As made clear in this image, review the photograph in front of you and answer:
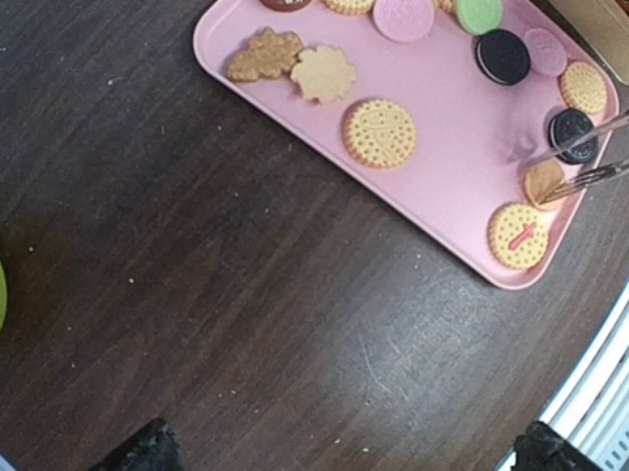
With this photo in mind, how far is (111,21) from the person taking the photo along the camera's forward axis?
0.926 ft

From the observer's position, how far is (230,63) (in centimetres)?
28.4

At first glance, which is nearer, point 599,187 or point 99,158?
point 99,158

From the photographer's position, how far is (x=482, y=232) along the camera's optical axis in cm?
29.9

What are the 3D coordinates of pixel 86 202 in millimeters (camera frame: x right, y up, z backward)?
(-157, 21, -275)

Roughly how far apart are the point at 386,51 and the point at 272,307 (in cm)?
19.7

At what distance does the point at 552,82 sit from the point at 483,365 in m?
0.235

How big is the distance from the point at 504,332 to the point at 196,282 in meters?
0.223

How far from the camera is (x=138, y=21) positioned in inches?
11.19

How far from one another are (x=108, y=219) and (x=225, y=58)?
0.446ft

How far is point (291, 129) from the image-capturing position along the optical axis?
279mm

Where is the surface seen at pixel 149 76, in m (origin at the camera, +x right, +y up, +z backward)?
(-0.118, 0.111, -0.284)

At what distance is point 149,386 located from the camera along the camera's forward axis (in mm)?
274

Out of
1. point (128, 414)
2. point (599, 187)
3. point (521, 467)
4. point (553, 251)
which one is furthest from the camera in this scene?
point (599, 187)

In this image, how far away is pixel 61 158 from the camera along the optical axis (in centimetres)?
27.5

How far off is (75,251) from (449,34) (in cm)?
31.6

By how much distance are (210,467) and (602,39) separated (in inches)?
18.54

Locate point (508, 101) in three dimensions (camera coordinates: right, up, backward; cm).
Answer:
(14.9, 10.4, -30.6)

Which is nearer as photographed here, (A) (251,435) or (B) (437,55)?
(A) (251,435)

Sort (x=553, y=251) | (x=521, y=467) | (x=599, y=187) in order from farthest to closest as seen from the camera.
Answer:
(x=599, y=187)
(x=553, y=251)
(x=521, y=467)

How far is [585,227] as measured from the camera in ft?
1.027

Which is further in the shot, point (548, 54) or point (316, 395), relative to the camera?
point (548, 54)

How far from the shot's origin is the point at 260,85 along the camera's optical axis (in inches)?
11.22
